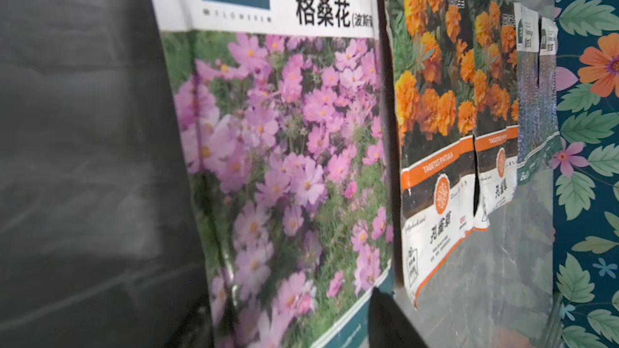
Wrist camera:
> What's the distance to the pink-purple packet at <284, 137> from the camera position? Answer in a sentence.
The distance between the lens and the pink-purple packet at <284, 137> is 110 mm.
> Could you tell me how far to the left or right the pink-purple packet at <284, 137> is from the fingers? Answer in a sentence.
The horizontal offset in the image from the tool tip to the pink-purple packet at <284, 137> is 6 mm left.
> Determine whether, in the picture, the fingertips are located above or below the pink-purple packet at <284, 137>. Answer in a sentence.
The fingertips appear below the pink-purple packet at <284, 137> in the picture.
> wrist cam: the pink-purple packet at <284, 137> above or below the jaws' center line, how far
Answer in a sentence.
The vertical component of the pink-purple packet at <284, 137>'s offset from the gripper axis, in the wrist image, is 35 mm up.
